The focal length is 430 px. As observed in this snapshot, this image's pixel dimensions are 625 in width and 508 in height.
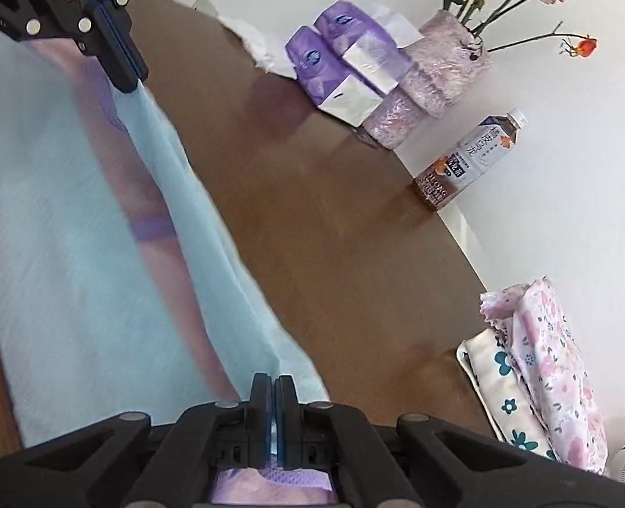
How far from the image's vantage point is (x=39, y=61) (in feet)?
0.760

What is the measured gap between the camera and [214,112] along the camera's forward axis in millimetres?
369

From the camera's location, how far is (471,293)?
1.845ft

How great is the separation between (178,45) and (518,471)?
18.71 inches

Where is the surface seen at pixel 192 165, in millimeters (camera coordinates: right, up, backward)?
(-83, 63, -293)

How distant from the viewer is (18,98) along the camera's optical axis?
202 millimetres

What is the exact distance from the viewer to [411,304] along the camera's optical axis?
1.317 ft

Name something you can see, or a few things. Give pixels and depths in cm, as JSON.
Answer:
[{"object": "garment", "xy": [60, 236], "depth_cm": 17.1}, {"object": "drink bottle", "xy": [472, 160], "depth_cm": 61.5}]

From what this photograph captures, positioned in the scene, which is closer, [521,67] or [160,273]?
[160,273]

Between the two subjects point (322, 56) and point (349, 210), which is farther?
point (322, 56)

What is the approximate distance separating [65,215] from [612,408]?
697mm

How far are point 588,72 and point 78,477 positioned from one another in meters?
0.764

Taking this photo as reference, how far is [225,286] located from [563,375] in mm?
312

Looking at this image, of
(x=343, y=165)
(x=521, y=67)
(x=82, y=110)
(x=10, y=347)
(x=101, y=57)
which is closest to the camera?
(x=10, y=347)

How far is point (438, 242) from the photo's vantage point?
1.933 ft

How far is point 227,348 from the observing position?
0.591ft

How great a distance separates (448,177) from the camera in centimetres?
63.9

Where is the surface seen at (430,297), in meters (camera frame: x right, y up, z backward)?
(0.125, -0.045, -0.448)
